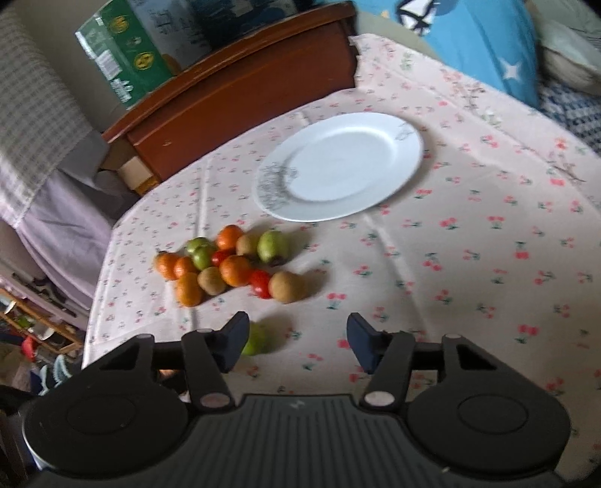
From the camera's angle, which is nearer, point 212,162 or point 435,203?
point 435,203

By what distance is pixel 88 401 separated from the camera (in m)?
0.04

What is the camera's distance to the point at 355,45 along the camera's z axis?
37.3cm

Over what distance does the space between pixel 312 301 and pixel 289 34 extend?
0.40 meters

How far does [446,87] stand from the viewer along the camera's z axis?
232mm

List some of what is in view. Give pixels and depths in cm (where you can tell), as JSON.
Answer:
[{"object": "green fruit", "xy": [255, 340]}, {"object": "green carton", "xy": [128, 64], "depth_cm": 31.9}]

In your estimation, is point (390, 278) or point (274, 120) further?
point (274, 120)

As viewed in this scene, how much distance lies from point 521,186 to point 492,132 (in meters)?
0.06

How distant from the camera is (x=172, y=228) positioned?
39.6 cm

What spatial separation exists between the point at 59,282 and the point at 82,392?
0.85m

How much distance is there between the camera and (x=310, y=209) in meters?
0.28

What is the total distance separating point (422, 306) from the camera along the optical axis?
18.2cm

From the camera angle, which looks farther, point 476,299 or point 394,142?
point 394,142

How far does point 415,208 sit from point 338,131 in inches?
7.18

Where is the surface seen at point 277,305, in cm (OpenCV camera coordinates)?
(-1.7, 4.6, 23.6)

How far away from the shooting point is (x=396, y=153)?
0.28 meters

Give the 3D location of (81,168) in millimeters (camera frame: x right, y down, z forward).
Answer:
(-539, -210, 523)

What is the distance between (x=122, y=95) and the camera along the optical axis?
1.178 feet
